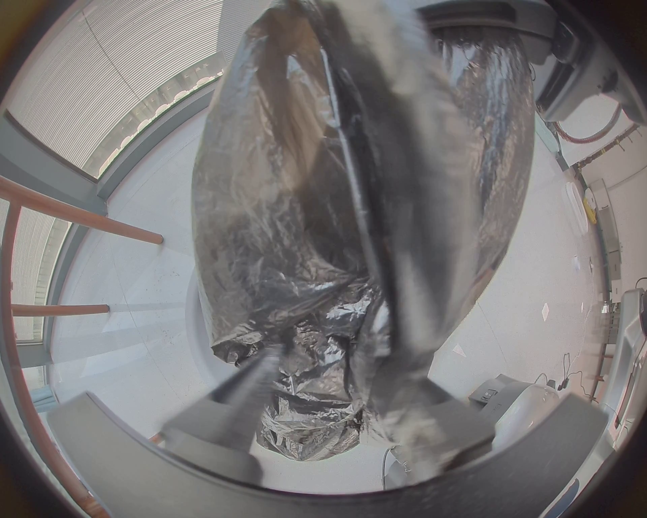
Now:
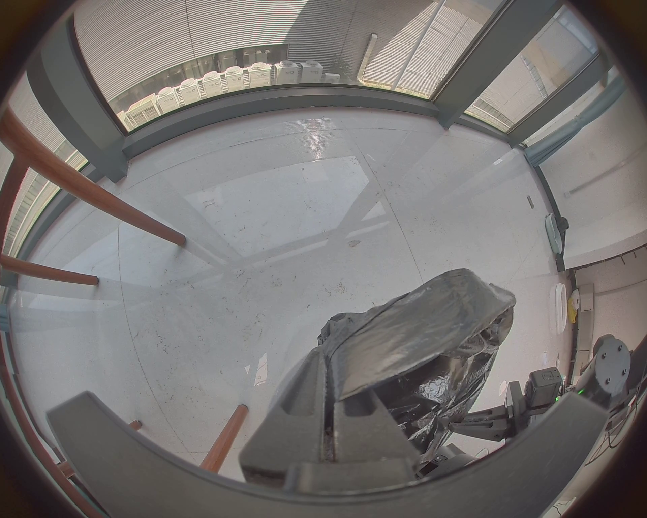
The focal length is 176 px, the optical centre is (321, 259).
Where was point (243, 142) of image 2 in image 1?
[189, 143]
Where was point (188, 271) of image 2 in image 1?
[171, 263]
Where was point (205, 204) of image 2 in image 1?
[171, 204]
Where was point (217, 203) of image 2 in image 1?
[180, 199]
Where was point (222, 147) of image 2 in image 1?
[173, 154]
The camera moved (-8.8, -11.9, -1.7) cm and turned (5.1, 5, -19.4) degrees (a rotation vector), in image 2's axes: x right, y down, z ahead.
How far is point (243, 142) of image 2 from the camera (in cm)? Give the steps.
Match in image 1: (189, 143)
Lens distortion: too large to triangulate
Depth by eye ~ 44.5 cm
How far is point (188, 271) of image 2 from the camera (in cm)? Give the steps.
Match in image 1: (171, 263)
Lens distortion: too large to triangulate
Depth by eye ~ 34.7 cm
